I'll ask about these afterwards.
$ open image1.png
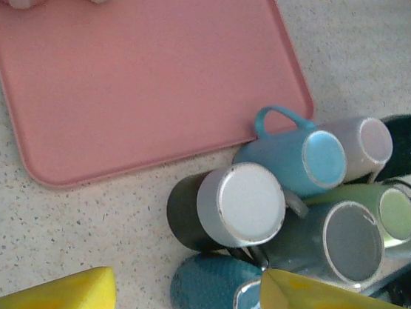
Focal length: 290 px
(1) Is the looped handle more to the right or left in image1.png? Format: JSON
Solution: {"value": "right"}
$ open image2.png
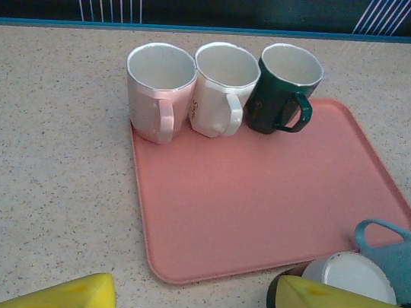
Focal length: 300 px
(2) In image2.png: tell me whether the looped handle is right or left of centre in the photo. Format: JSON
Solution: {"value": "right"}
